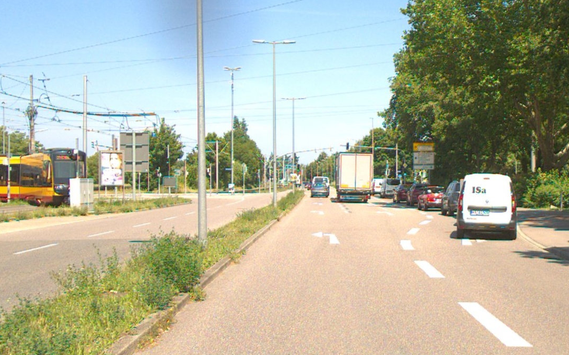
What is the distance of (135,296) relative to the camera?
395 inches

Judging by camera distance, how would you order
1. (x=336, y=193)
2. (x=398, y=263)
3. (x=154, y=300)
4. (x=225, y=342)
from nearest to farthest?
(x=225, y=342)
(x=154, y=300)
(x=398, y=263)
(x=336, y=193)

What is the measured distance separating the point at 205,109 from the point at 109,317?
398 inches

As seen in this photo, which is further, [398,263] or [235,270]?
[398,263]

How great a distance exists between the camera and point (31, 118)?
80360 mm

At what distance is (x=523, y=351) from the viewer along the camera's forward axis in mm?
7810

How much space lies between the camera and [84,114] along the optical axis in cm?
7505

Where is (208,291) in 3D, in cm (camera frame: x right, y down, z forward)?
(-106, 153, 1207)

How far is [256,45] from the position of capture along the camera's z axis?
46582 mm

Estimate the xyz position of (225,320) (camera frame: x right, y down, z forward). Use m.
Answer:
(-0.66, 1.55, 9.76)

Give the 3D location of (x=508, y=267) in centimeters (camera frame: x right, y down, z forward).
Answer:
(431, 165, 1610)

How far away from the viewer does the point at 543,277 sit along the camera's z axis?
47.2ft

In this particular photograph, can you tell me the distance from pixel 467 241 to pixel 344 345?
15.3 meters

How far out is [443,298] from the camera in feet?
37.4

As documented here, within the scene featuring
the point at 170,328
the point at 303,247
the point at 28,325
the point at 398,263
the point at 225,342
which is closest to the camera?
the point at 28,325

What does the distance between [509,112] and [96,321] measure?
52826 mm

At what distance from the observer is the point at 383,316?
992 centimetres

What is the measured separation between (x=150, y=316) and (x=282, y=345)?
1737 millimetres

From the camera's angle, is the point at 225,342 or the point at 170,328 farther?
the point at 170,328

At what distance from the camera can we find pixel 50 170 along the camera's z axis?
53.4 meters

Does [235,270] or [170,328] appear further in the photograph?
[235,270]

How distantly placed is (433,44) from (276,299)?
42.6 m

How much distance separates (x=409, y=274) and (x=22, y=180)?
53.9m
